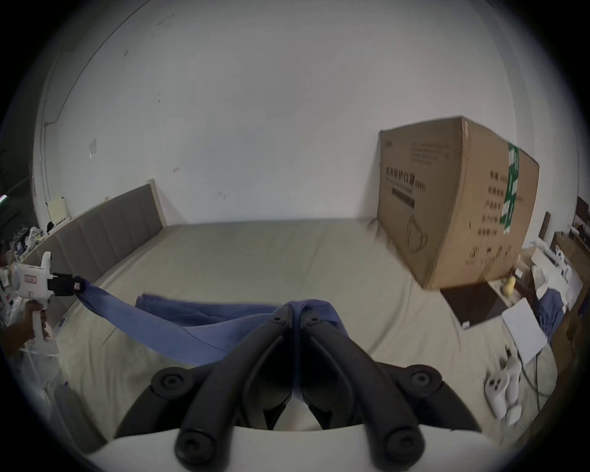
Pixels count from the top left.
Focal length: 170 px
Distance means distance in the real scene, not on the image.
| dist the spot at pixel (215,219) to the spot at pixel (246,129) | 60 cm |
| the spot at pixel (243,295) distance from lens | 48 cm |
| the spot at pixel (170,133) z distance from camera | 83 cm |
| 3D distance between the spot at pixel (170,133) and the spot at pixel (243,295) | 114 cm |
